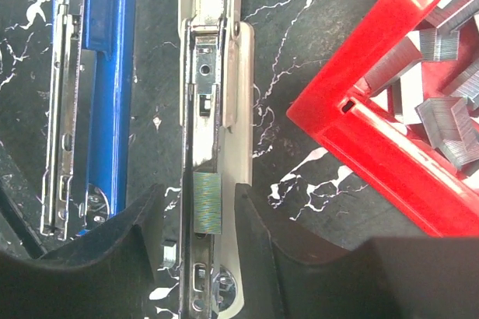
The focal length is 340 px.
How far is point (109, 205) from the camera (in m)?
0.19
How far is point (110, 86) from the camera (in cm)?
17.5
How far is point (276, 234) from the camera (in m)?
0.08
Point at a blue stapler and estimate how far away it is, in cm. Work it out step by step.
Pixel: (85, 178)
Edges: (51, 91), (130, 95)
Size in pixels = sqrt((130 - 51)^2 + (95 - 91)^2) = 79 px
Actual size: about 3.9 cm
Depth = focal length * actual size / size in pixels = 340 * 3.9 / 79 = 16.8 cm
